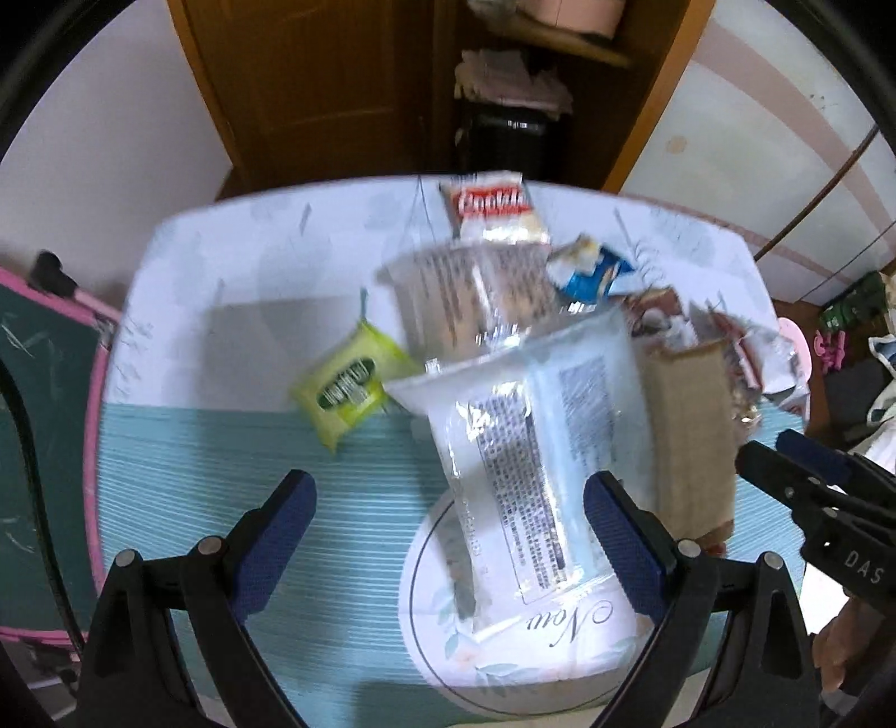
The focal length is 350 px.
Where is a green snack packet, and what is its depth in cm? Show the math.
Pixel: (340, 390)
Edges: (313, 422), (393, 341)
Span in pixels = sqrt((393 - 313)^2 + (422 - 341)^2) = 114 px
Actual span ≈ 6.4 cm
Distance from the camera = focal length * actual span / span in pixels = 350 * 6.4 / 114 = 19.6 cm
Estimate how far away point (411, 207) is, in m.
0.242
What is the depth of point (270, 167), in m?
1.128
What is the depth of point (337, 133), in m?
1.038
